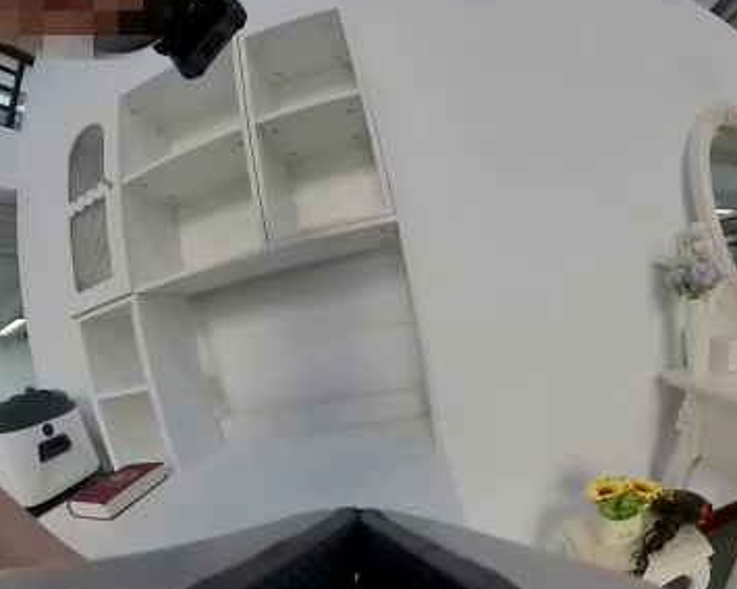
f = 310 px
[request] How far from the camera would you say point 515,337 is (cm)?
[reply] The camera is 82.9 cm from point 515,337.
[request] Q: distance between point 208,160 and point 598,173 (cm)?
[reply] 110.9 cm or so.
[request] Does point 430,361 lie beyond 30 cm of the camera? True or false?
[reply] True.
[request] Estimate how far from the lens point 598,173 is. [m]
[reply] Approximately 0.814 m.
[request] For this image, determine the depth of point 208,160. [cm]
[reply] It's about 80.5 cm away.
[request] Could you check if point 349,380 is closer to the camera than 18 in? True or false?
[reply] False.
